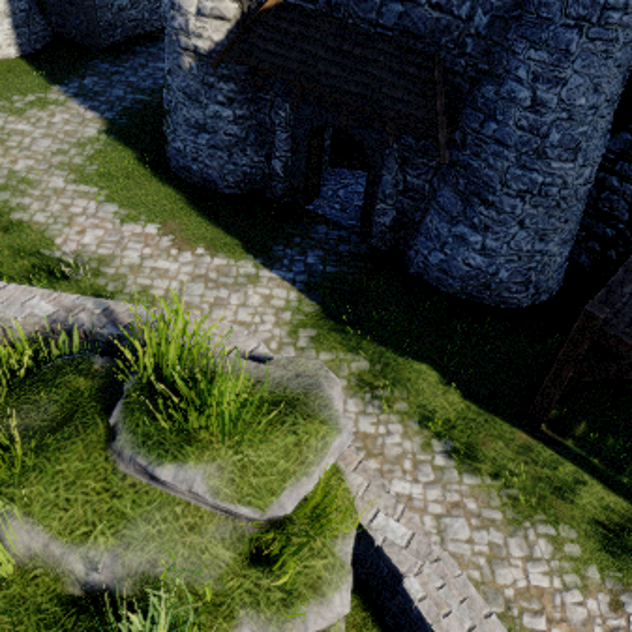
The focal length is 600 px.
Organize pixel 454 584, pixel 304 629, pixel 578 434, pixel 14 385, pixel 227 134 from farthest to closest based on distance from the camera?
pixel 227 134, pixel 578 434, pixel 14 385, pixel 454 584, pixel 304 629

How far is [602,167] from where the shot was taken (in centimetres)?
1337

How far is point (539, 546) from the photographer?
10.0 metres

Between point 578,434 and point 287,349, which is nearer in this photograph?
point 578,434

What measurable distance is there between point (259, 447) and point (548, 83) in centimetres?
929

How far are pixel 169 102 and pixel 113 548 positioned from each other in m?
14.4

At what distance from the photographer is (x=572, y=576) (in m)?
9.71

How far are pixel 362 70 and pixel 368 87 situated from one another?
0.39 meters

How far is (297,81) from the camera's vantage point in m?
13.3

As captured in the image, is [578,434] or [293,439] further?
[578,434]

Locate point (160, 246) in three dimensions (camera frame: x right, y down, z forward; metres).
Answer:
(-3.82, -1.77, 15.20)

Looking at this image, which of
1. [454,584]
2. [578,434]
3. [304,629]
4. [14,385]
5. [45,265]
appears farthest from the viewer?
[45,265]

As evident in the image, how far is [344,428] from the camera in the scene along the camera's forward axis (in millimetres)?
5175

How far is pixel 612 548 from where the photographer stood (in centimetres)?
1004

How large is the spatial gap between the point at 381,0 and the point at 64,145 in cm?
1069

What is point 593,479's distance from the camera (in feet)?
35.6

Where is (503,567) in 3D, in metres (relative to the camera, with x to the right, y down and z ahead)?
(3.09, 4.07, 9.78)

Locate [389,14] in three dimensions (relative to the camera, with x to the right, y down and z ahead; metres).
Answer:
(1.56, -6.33, 12.20)

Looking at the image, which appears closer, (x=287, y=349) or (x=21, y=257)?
(x=287, y=349)

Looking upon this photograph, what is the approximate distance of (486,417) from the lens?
11740 millimetres

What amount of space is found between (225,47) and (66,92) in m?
8.93

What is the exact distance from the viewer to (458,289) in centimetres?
1384

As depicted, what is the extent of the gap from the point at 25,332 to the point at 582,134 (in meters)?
9.94
